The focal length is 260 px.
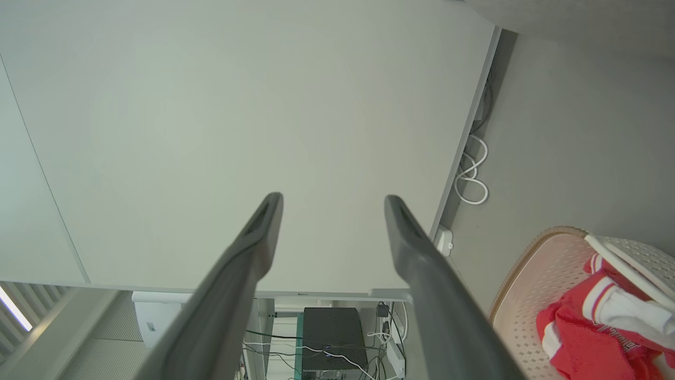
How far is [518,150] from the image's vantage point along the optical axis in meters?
0.606

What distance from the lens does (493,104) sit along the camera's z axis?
69.3 centimetres

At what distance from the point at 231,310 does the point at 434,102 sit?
705 mm

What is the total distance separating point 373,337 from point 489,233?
1418 mm

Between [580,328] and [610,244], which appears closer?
[610,244]

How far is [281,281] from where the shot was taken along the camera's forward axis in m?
0.927

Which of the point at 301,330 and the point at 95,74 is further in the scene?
the point at 301,330

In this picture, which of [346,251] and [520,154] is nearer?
[520,154]

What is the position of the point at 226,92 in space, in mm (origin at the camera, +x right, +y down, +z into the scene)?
(-261, -229, 612)

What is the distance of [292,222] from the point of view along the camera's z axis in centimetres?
80.7

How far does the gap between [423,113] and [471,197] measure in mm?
309

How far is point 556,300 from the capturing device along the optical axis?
44.0 cm

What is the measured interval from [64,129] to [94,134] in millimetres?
76

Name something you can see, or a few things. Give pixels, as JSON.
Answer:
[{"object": "white cable", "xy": [472, 180]}]

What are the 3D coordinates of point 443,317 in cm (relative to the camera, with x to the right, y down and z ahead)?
(2.6, 3.1, 6.1)

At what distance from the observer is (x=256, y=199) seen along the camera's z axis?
758 millimetres

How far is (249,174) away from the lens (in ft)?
2.359

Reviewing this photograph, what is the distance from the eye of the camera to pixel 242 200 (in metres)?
0.757
